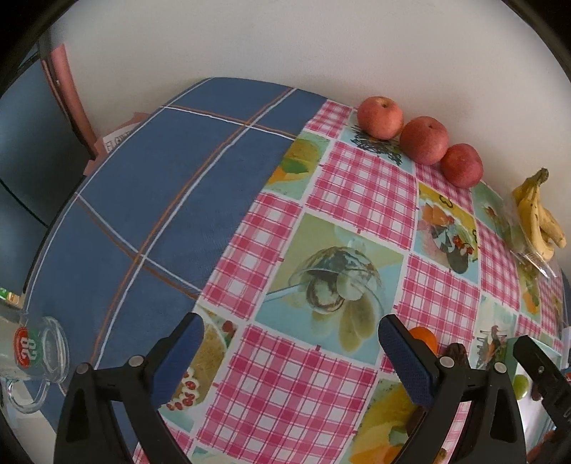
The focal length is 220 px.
[request] Say whether the surface at (159, 325) sits closer to the lens than the surface at (180, 261) does.
[reply] yes
[request] I need to know which of the surface at (272, 387) and the surface at (256, 282) is farther from the camera.
[reply] the surface at (256, 282)
[request] Can you tell how far the surface at (205, 245) is from the camera? Give it in centimeters. Round it.
[reply] 20 cm
